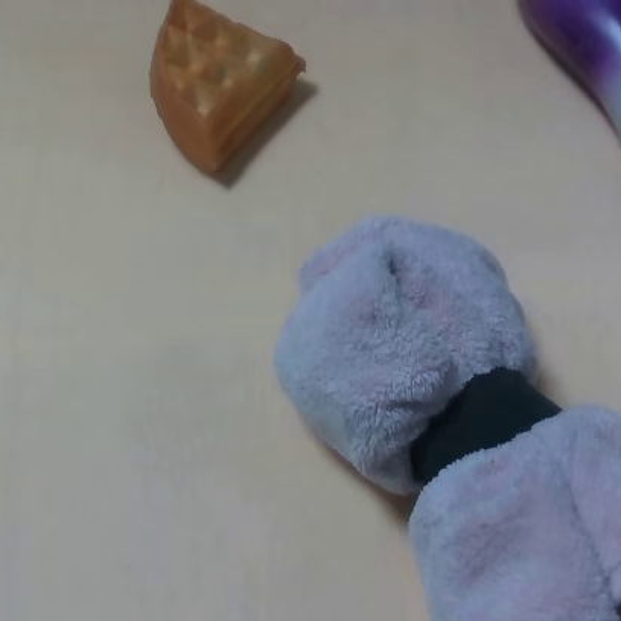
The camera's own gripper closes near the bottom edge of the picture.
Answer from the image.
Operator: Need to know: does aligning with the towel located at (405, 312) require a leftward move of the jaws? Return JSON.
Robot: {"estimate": false}
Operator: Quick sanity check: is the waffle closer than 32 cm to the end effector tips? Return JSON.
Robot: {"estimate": false}
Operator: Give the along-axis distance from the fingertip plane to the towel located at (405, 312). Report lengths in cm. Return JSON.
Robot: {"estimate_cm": 19.7}
